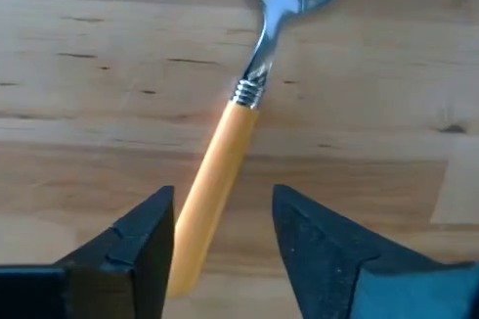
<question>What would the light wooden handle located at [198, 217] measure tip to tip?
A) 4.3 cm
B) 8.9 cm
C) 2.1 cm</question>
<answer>B</answer>
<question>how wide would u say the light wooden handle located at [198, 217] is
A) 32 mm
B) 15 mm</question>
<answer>B</answer>
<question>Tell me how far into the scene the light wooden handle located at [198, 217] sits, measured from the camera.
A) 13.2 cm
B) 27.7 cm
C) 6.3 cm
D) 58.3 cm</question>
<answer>A</answer>
